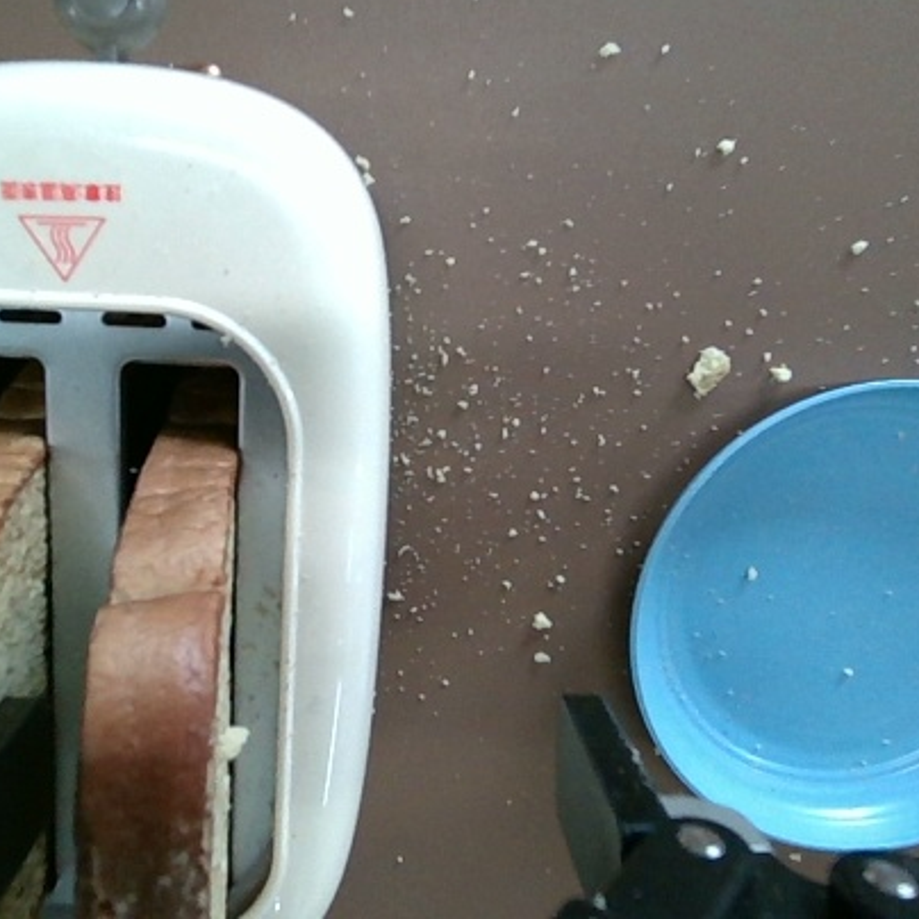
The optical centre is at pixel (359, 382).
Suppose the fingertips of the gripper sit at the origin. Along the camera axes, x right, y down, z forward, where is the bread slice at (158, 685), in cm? (-2.0, -1.7, -3.3)
